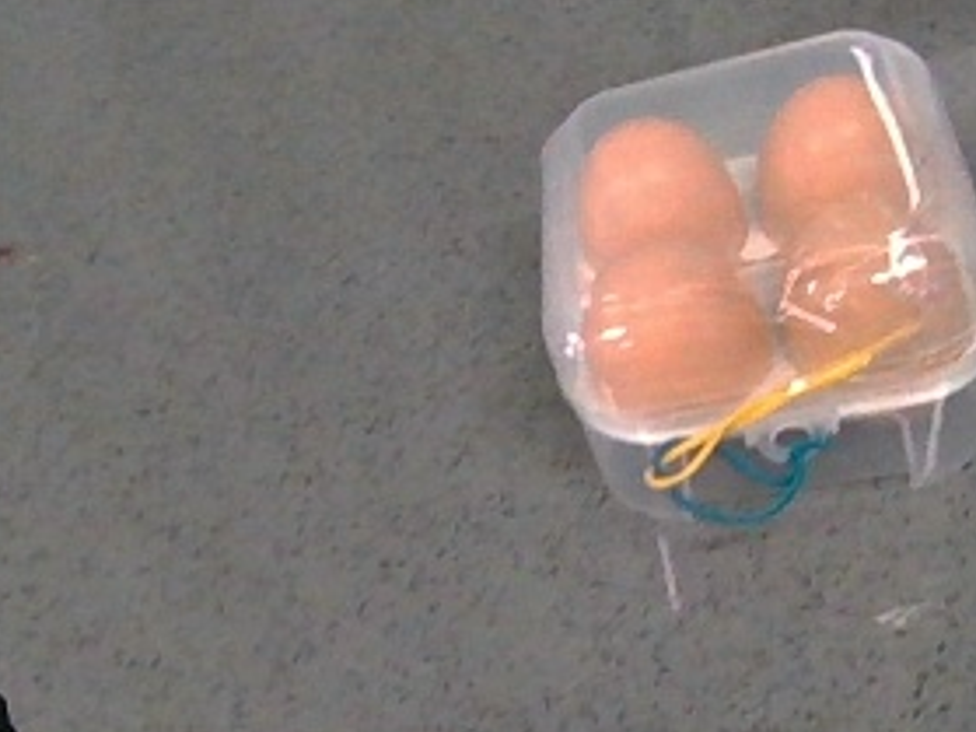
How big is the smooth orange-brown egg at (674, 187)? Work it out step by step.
Physical span ~ 3.6 cm
Opposite edges: (582, 195), (731, 183)
Apparent span = sqrt((731 - 582)**2 + (195 - 183)**2) = 149 px
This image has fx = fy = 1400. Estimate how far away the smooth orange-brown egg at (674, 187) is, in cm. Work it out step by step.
Depth = focal length * physical span / apparent span = 1400 * 3.6 / 149 = 33.8 cm
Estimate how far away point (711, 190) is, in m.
0.34
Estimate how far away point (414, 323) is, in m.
0.42
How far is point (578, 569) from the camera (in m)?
0.34
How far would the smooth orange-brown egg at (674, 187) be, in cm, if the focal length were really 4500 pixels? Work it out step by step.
Depth = focal length * physical span / apparent span = 4500 * 3.6 / 149 = 108.7 cm
